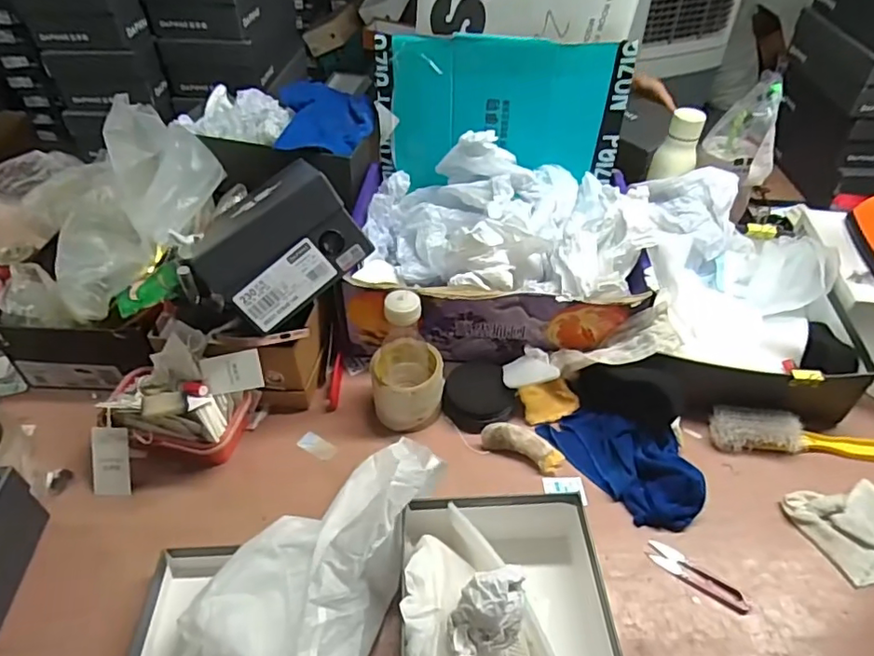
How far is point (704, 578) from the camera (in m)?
0.583
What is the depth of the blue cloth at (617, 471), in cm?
67.1
